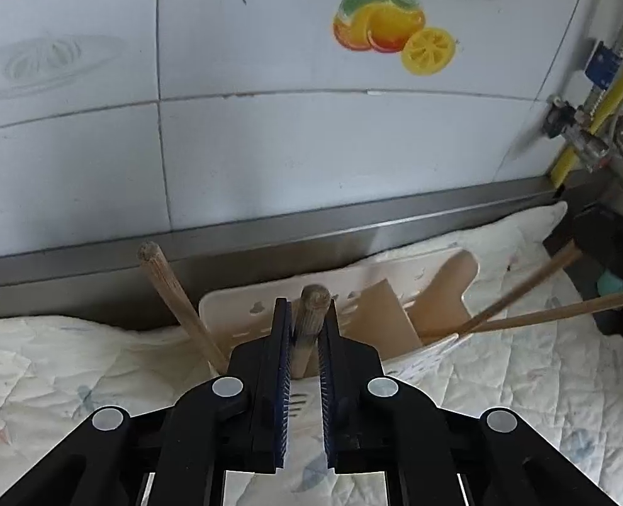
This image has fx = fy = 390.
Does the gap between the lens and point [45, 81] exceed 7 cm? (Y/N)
Y.
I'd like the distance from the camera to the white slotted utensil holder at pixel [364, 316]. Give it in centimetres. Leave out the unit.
28.1
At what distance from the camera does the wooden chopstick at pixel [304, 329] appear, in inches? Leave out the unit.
4.8
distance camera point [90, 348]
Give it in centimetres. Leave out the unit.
28.5
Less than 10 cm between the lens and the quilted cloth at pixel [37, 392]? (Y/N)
N.
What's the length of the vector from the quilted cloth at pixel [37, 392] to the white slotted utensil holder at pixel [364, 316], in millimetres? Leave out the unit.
292
